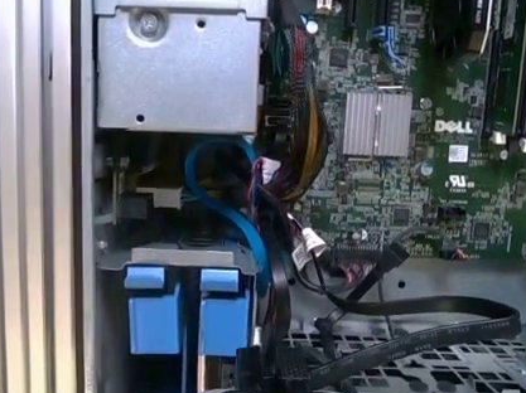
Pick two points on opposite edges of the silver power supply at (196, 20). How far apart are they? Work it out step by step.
True size ≈ 6.3 cm
Edges: (97, 20), (263, 20)
Size in pixels = 263 − 97 = 166 px
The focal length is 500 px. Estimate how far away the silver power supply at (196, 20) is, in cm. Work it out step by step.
Distance from the camera = focal length × true size ÷ size in pixels = 500 × 6.3 ÷ 166 = 19.0 cm
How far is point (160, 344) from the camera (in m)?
0.219
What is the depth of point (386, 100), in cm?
32.5
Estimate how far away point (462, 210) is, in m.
0.338
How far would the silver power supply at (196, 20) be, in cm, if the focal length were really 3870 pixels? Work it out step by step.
Distance from the camera = focal length × true size ÷ size in pixels = 3870 × 6.3 ÷ 166 = 146.9 cm
